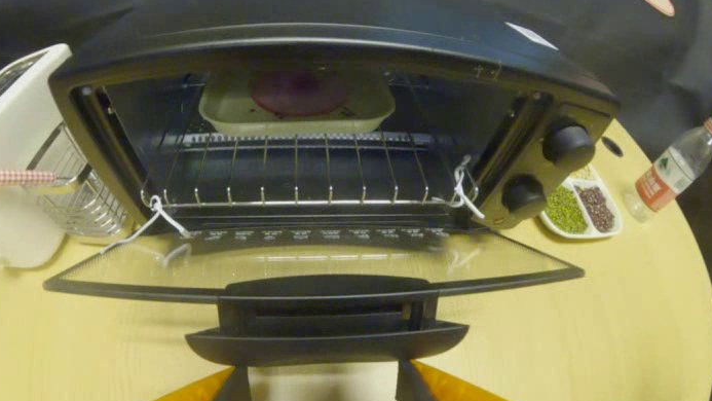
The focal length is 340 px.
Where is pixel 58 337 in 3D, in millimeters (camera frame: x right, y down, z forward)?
(-262, 134, 175)

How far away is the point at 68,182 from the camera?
0.588 ft

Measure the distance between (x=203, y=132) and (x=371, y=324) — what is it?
257mm

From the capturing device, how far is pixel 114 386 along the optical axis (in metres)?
0.161

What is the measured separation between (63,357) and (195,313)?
14.8 centimetres

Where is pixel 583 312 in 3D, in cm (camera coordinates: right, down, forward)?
(23.7, 11.9, 25.8)

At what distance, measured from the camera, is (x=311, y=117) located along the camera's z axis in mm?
284

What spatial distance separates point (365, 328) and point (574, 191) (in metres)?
0.362

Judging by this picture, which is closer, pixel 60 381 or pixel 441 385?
pixel 441 385

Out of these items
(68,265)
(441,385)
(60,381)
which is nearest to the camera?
(441,385)

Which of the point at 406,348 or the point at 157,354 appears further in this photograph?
the point at 157,354

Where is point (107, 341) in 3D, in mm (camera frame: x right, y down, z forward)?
(-199, 128, 185)

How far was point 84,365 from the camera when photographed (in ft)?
0.546

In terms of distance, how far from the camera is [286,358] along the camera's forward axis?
0.107 metres

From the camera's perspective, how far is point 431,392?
0.104m

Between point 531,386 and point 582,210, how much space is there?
9.32 inches

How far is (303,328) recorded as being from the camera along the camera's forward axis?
116 millimetres

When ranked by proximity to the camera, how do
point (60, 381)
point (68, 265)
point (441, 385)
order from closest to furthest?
point (441, 385), point (60, 381), point (68, 265)

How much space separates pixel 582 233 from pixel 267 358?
0.358 m

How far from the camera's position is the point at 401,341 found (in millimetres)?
113

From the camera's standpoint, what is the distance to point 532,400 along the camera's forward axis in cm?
20.1

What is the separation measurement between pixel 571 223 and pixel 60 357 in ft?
1.769
